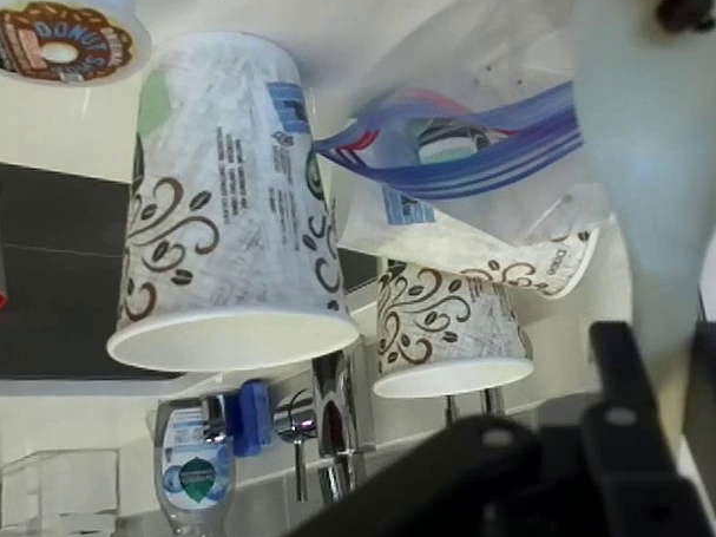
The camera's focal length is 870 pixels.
the white cup near <236, 198> distance to camera	31.1 centimetres.
nearest pick (the point at <478, 77>, the point at <47, 502>)	The point at <478, 77>.
distance camera to the spoon near <685, 119>	14.3 centimetres.
distance camera to the point at <533, 235>	31.6 centimetres.
the point at <455, 316> depth estimate	43.7 centimetres.
distance between the spoon near <685, 119> and the white cup near <236, 198>	19.4 centimetres.
